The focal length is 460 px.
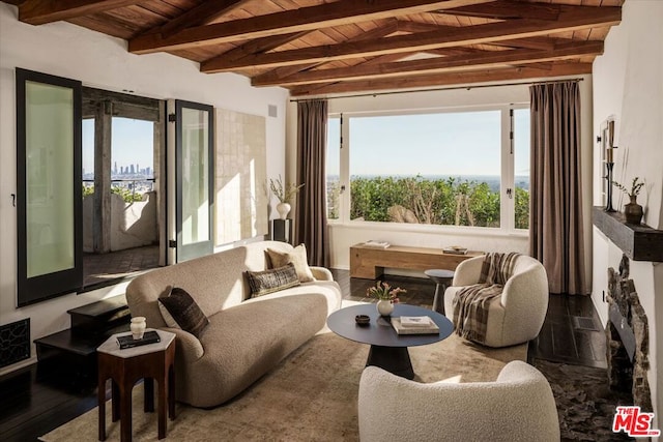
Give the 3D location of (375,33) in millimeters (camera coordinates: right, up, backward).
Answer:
(514, 2191, -5410)

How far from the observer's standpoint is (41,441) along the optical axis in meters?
2.55

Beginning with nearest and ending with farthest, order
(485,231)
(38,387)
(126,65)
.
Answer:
(38,387), (126,65), (485,231)

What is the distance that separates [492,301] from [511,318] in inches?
7.9

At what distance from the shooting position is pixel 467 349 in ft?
12.8

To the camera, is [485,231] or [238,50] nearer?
[238,50]

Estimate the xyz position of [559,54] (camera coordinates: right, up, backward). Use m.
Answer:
(2.40, 1.75, -4.86)

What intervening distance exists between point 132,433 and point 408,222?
16.6 ft

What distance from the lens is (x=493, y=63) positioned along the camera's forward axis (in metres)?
5.17

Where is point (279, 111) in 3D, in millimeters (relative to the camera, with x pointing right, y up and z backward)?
(-805, 1691, -7129)

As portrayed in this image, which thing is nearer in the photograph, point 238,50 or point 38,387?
point 38,387

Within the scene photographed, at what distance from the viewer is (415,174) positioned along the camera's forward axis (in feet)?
22.6

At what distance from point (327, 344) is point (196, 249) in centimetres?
223

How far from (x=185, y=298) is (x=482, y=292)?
2.57 m

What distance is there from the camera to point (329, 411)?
9.40ft

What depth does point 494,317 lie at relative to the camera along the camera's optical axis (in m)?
3.85

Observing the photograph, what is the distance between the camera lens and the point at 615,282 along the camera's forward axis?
3.26 m

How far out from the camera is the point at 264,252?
4.59 meters

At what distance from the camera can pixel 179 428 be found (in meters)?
2.67

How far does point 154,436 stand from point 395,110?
5402mm

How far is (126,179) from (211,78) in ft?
10.9

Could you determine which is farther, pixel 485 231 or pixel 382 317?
pixel 485 231

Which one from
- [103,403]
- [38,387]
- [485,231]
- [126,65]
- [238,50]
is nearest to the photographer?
[103,403]
